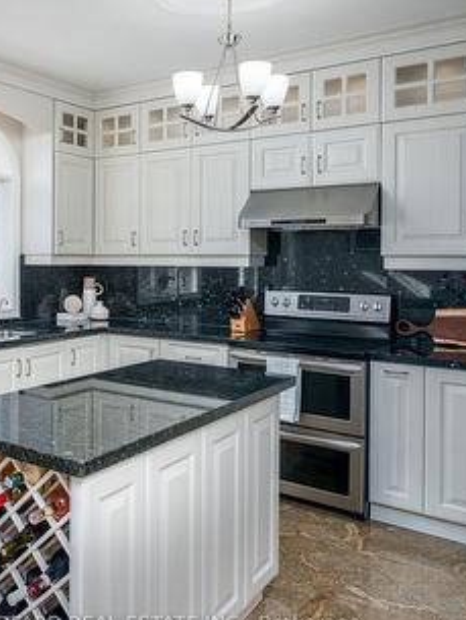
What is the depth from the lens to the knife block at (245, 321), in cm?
411.9
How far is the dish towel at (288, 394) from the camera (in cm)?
355.9
